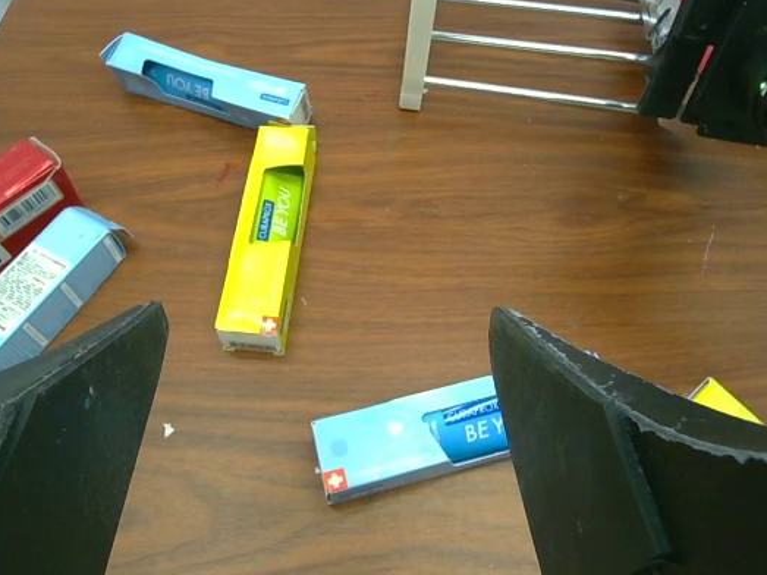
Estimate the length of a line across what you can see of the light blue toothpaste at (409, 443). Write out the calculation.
True size ≈ 4.2 cm
Edge pixels: (398, 398), (419, 480)
Apparent size = √((419 − 398)² + (480 − 398)²) = 85 px
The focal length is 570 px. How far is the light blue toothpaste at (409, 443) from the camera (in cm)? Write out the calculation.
Depth = focal length × true size / apparent size = 570 × 4.2 / 85 = 28.2 cm
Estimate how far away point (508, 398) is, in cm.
13.1
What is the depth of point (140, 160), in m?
0.436
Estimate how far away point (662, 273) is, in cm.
38.4
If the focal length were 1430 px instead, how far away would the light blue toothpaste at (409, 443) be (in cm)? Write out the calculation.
Depth = focal length × true size / apparent size = 1430 × 4.2 / 85 = 70.7 cm
